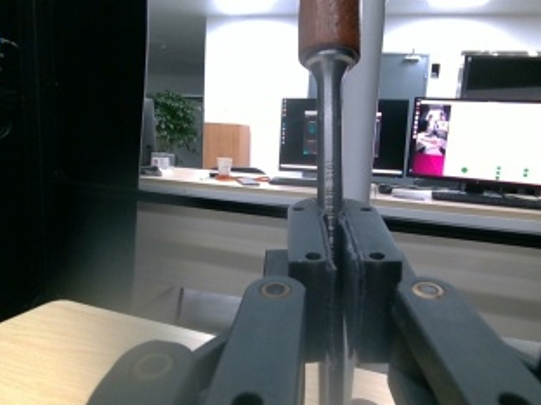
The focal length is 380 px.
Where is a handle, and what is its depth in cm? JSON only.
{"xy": [340, 21], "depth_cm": 10.2}
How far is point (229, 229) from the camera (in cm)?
158.2
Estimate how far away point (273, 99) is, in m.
4.327
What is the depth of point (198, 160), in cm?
441.9
